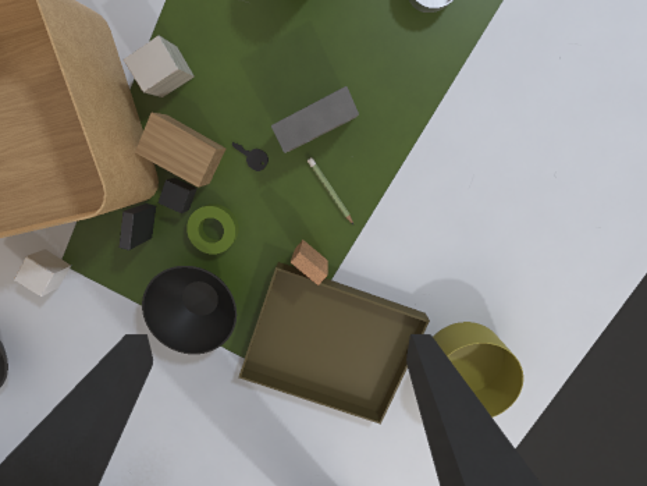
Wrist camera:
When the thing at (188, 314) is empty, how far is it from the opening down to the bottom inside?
4.4 centimeters
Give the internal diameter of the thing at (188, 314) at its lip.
11.3 centimeters
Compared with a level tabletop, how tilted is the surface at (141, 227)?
90°
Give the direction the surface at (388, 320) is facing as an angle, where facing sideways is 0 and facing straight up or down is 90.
90°
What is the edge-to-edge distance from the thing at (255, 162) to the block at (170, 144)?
0.9 centimeters
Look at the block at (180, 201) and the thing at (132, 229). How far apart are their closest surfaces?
1.6 centimeters
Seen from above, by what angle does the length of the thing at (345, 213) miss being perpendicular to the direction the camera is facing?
56°
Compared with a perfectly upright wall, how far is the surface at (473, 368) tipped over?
90°
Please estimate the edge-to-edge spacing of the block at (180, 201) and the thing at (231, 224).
0.9 centimeters
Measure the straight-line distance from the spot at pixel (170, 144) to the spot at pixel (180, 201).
6.7 centimeters
